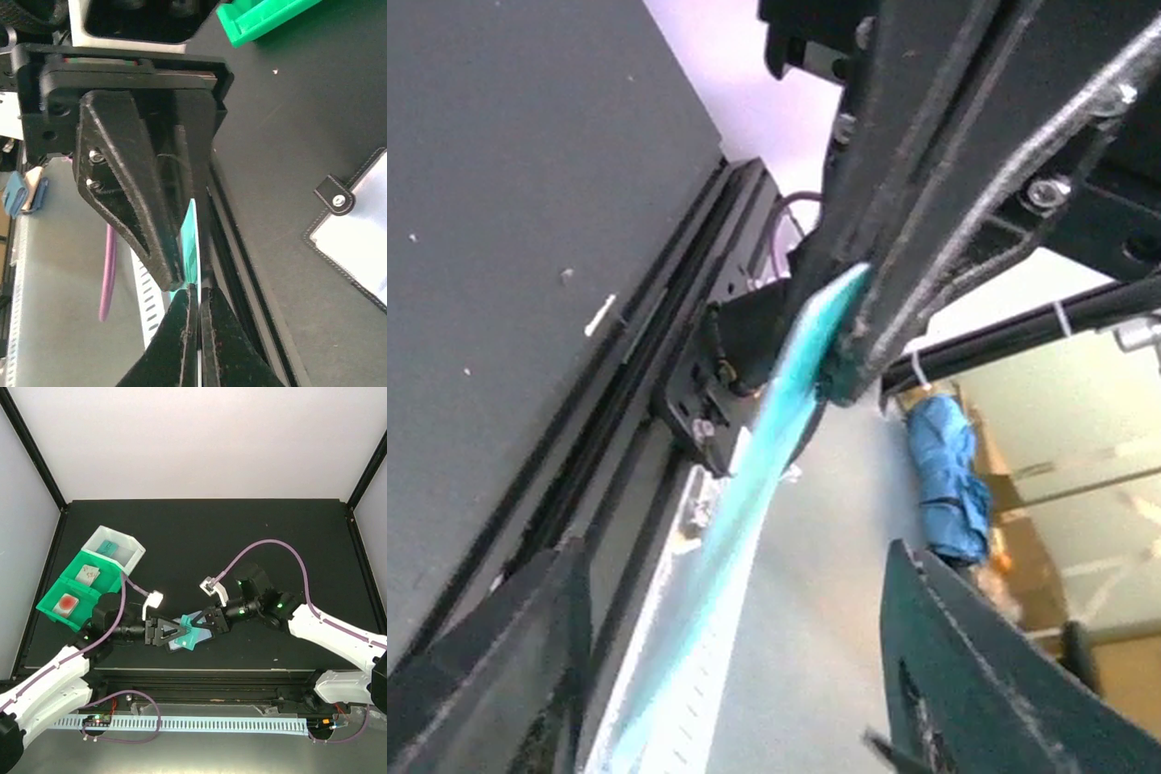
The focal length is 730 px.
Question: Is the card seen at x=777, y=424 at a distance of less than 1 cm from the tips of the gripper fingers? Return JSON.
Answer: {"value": false}

